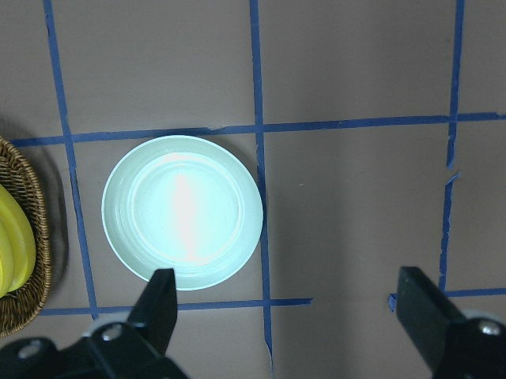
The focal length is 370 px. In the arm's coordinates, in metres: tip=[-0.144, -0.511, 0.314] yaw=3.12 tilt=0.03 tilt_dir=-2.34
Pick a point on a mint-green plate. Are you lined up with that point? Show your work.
Mint-green plate: pixel (182, 212)
Where the gripper would land: (269, 172)
Offset right in the image ≈ -0.112 m
Offset up in the image ≈ -0.049 m
Image right, in the arm's axes = (cos(yaw), sin(yaw)) = (cos(3.12), sin(3.12)) = (-1.000, 0.022)
Image up, in the arm's axes = (-sin(yaw), cos(yaw)) = (-0.022, -1.000)
Move = offset right × image right + offset up × image up = -0.112 × (-1.000, 0.022) + (-0.049) × (-0.022, -1.000) = (0.113, 0.047) m
Goal = tip + move = (-0.144, -0.511) + (0.113, 0.047) = (-0.031, -0.464) m
Length of the move = √(0.113² + 0.047²) = 0.122 m
Lined up (within 0.02 m)? 0.122 ≥ 0.02, so no
